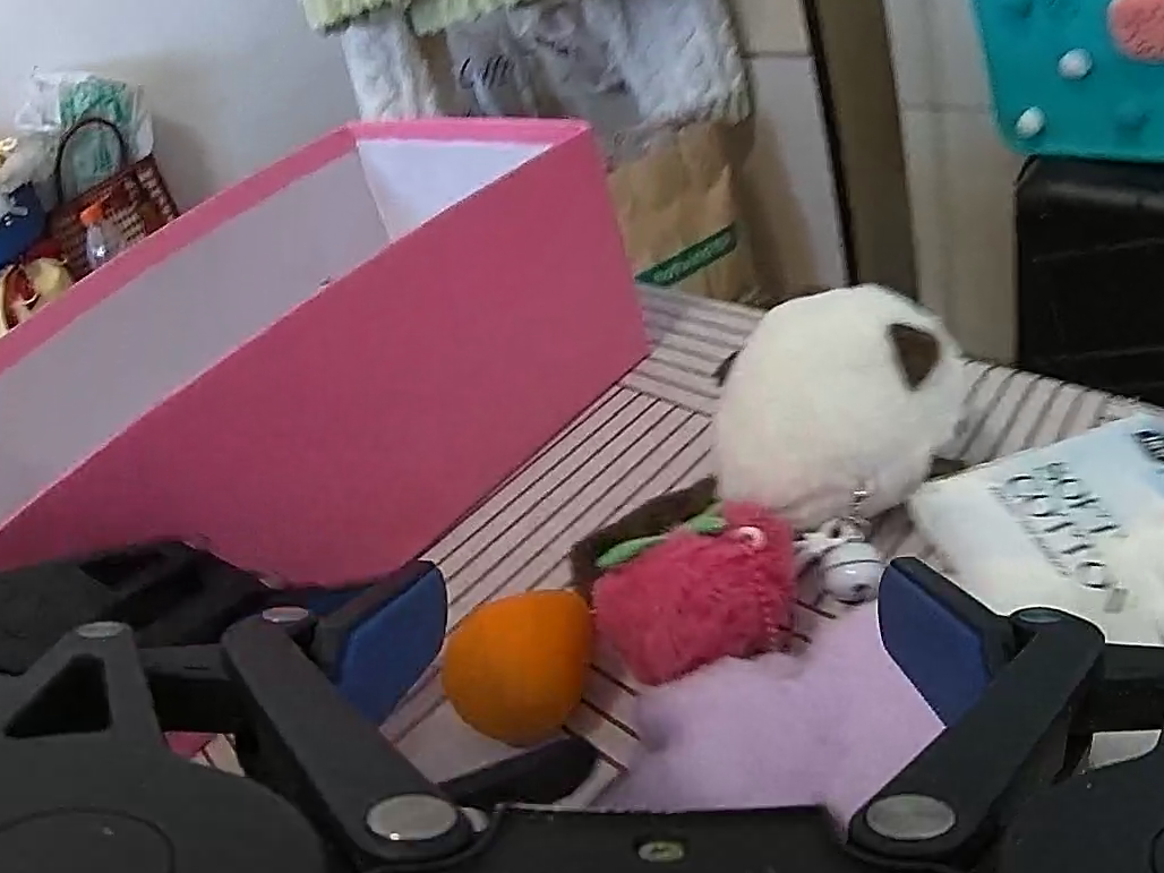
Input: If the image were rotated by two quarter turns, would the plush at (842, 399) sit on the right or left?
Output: left
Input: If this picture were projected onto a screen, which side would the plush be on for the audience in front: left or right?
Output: right
